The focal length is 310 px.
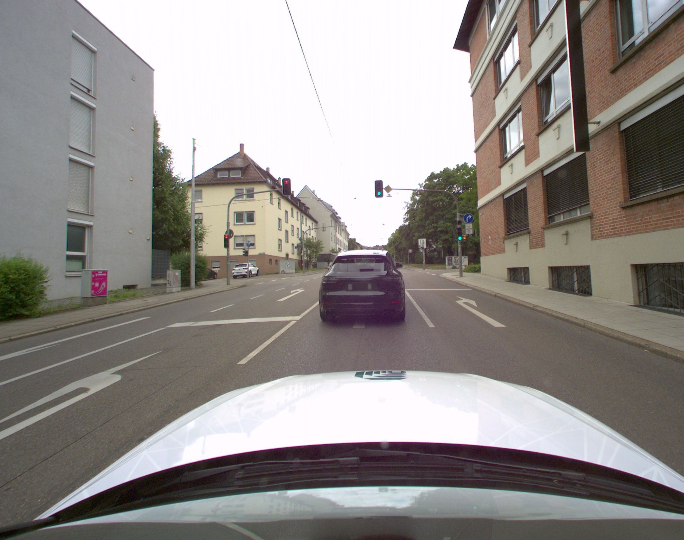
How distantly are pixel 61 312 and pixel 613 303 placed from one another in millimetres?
16375

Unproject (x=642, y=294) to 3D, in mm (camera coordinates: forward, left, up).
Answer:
(7183, -7599, -632)

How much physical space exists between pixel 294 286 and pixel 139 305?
23.1 feet

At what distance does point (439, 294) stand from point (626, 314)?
5884mm

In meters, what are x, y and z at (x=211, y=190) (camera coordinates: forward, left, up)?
(39.51, 15.67, 9.62)

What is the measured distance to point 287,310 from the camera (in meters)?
9.24

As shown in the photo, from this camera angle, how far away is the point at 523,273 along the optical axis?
13.7m

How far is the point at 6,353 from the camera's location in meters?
6.80

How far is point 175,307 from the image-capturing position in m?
11.8

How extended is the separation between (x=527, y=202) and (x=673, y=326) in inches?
341

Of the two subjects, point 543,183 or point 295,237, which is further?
point 295,237

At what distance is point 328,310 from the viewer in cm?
712

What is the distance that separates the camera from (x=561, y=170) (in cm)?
1015

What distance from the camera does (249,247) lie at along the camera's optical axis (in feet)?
106

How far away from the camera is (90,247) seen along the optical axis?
15594 mm

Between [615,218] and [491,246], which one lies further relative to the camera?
[491,246]

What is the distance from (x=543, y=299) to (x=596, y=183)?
12.1 feet

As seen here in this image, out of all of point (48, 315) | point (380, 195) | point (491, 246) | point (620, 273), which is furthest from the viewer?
point (380, 195)

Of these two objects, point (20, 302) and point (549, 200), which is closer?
point (20, 302)

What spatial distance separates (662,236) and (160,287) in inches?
862

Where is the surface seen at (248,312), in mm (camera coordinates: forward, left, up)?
(9426, 2615, -1186)

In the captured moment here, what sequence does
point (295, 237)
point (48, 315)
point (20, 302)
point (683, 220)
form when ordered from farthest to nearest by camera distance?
point (295, 237)
point (48, 315)
point (20, 302)
point (683, 220)

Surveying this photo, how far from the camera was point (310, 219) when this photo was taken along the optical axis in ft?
210
